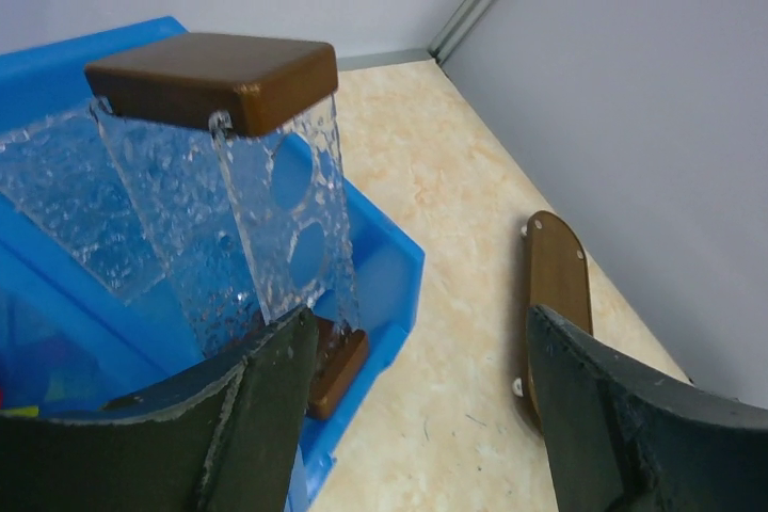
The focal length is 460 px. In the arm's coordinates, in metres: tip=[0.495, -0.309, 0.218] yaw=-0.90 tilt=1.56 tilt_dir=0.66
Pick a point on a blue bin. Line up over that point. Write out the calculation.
Blue bin: at (72, 346)
Spot straight below the gripper: (250, 460)
Error right in the picture ≈ -0.095 m
Error up in the picture ≈ -0.002 m
Picture right, in the arm's axes = (cos(yaw), sin(yaw)) = (cos(-0.90), sin(-0.90)) = (0.622, -0.783)
Picture up, in the arm's axes = (-sin(yaw), cos(yaw)) = (0.783, 0.622)
Move = error right * picture right + error up * picture up = -0.095 * (0.622, -0.783) + (-0.002) * (0.783, 0.622) = (-0.061, 0.073) m
New position = tip + move = (0.495, -0.309) + (-0.061, 0.073) = (0.434, -0.236) m
Distance to move = sqrt((-0.061)^2 + 0.073^2) = 0.095 m
Lined up before moving (within 0.02 m)? 0.095 >= 0.02, so no
